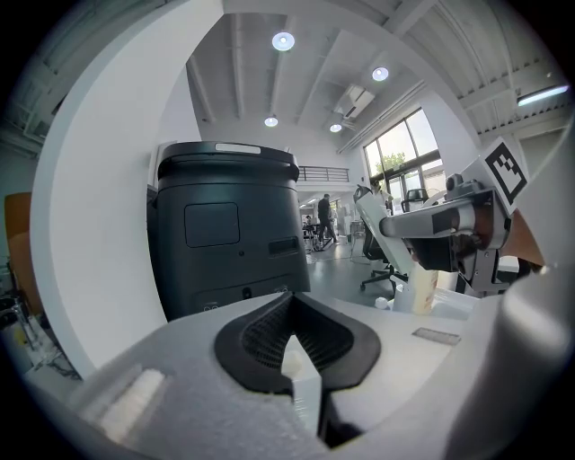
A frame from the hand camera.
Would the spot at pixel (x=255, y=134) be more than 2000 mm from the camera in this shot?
Yes
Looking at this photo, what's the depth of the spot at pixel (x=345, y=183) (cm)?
Around 631.7 cm
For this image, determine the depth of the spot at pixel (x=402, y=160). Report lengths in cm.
Around 380.0 cm
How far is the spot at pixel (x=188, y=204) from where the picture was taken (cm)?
Around 32.7 cm
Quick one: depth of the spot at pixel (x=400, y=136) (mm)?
Around 3522 mm
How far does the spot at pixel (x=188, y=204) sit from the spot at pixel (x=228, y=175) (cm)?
Around 14.5 cm
